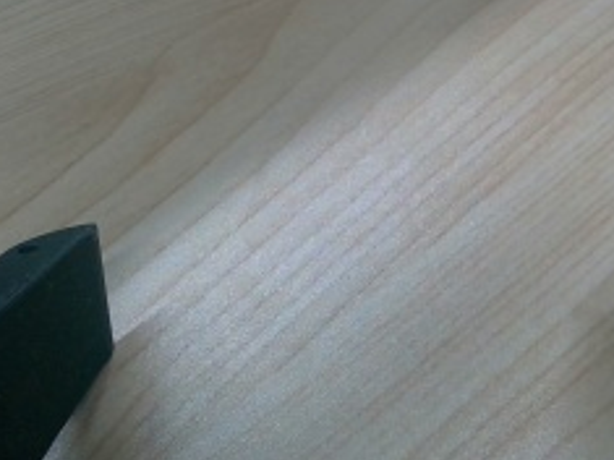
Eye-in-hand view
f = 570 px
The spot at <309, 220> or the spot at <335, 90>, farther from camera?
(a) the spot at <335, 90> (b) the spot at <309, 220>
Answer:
(a)
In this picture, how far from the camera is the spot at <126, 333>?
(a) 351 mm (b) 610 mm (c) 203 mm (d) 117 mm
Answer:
(d)
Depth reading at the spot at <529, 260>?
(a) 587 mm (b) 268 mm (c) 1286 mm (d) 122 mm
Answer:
(d)
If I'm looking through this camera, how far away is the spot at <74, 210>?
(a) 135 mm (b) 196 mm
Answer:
(a)
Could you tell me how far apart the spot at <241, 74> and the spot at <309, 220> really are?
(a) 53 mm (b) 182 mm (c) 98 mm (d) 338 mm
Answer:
(a)
